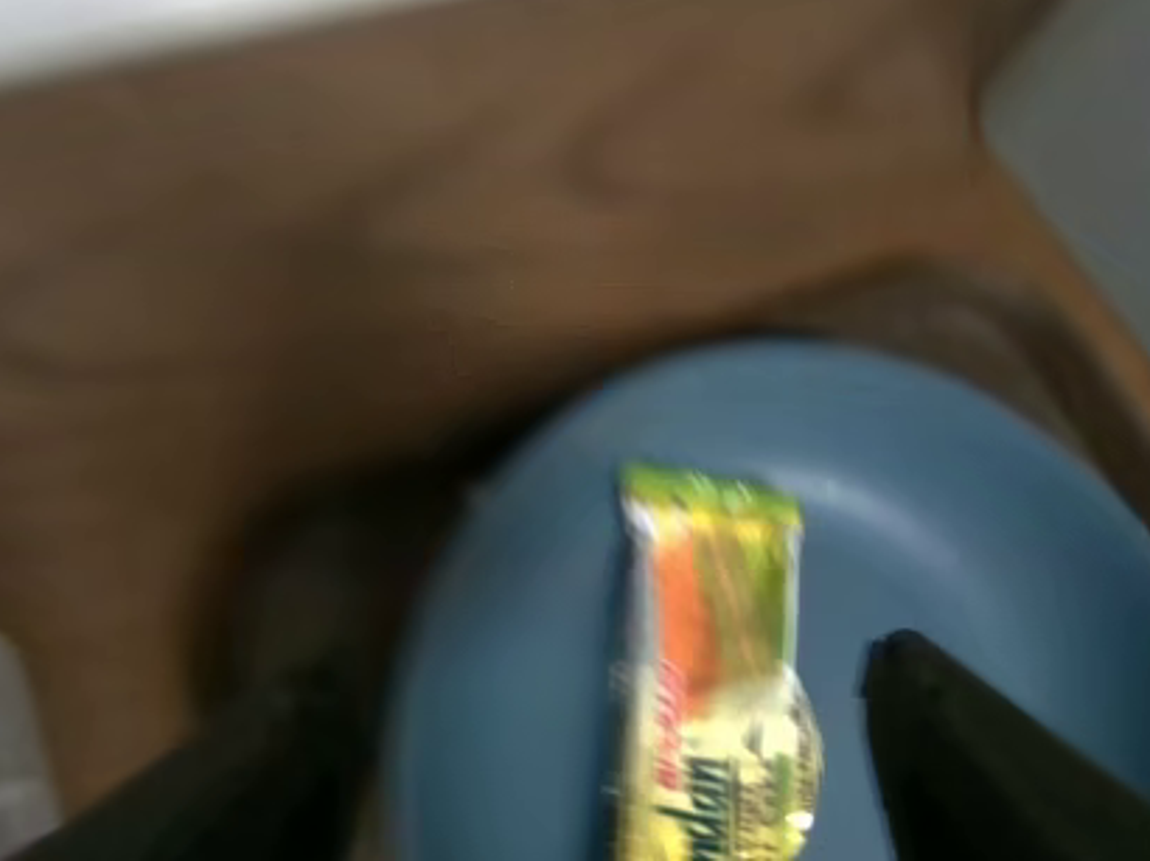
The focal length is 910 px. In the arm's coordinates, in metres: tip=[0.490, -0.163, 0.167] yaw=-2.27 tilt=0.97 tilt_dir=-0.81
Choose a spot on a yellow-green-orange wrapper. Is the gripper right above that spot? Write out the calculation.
Yellow-green-orange wrapper: pixel (705, 666)
Spot straight below the gripper: (504, 780)
Offset right in the image ≈ 0.053 m
Offset up in the image ≈ 0.030 m
Image right, in the arm's axes = (cos(yaw), sin(yaw)) = (cos(-2.27), sin(-2.27)) = (-0.644, -0.765)
Image up, in the arm's axes = (-sin(yaw), cos(yaw)) = (0.765, -0.644)
Move = offset right · image right + offset up · image up = 0.053 · (-0.644, -0.765) + 0.030 · (0.765, -0.644) = (-0.011, -0.060) m
New position = tip + move = (0.490, -0.163) + (-0.011, -0.060) = (0.479, -0.223) m
Distance to move = √((-0.011)² + (-0.060)²) = 0.061 m
Lined up (within 0.02 m)? 0.061 ≥ 0.02, so no
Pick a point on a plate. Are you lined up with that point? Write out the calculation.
Plate: pixel (997, 551)
Spot straight below the gripper: (504, 780)
Offset right in the image ≈ 0.139 m
Offset up in the image ≈ 0.063 m
Image right, in the arm's axes = (cos(yaw), sin(yaw)) = (cos(-2.27), sin(-2.27)) = (-0.644, -0.765)
Image up, in the arm's axes = (-sin(yaw), cos(yaw)) = (0.765, -0.644)
Move = offset right · image right + offset up · image up = 0.139 · (-0.644, -0.765) + 0.063 · (0.765, -0.644) = (-0.041, -0.147) m
New position = tip + move = (0.490, -0.163) + (-0.041, -0.147) = (0.449, -0.310) m
Distance to move = √((-0.041)² + (-0.147)²) = 0.153 m
Lined up (within 0.02 m)? 0.153 ≥ 0.02, so no
